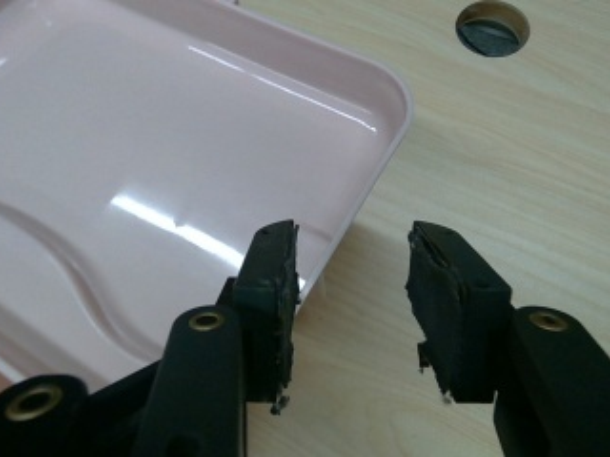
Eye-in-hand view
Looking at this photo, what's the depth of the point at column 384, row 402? 21.5 cm
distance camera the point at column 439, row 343 8.3 cm
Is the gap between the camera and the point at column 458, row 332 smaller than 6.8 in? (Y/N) Y
